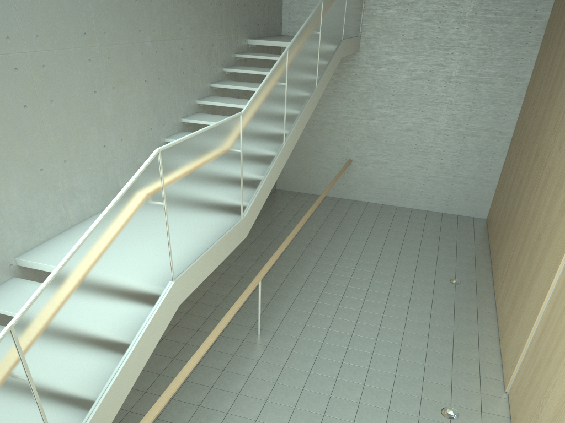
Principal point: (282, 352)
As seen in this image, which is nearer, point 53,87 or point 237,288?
point 53,87

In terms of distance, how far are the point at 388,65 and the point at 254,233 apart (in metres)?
4.13

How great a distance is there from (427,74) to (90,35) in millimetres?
6696

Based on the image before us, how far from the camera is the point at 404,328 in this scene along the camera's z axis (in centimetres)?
639

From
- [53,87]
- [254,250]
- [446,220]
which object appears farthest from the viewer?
[446,220]

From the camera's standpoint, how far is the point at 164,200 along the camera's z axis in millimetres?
3401

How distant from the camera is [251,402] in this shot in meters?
5.08

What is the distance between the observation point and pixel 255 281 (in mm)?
5496

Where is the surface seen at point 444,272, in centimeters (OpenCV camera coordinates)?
(271, -132, 782)

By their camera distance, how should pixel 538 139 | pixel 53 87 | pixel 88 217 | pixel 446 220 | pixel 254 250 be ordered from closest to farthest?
pixel 53 87, pixel 88 217, pixel 538 139, pixel 254 250, pixel 446 220

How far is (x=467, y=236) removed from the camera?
29.9ft

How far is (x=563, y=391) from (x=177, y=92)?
567cm

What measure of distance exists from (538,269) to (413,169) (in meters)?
5.53

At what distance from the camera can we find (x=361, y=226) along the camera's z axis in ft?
30.5

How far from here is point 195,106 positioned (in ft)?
21.6

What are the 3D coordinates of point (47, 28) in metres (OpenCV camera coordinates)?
(-1.99, -2.73, 3.96)

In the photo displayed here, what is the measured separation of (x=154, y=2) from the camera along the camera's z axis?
5238mm

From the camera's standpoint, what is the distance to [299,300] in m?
6.88

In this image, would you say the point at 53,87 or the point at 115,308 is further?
the point at 53,87

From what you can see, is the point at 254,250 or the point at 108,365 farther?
the point at 254,250

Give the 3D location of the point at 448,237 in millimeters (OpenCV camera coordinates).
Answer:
(3216, -2216, 9061)

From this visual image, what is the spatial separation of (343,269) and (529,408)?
4.03 m

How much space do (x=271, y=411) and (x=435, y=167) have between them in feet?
23.8
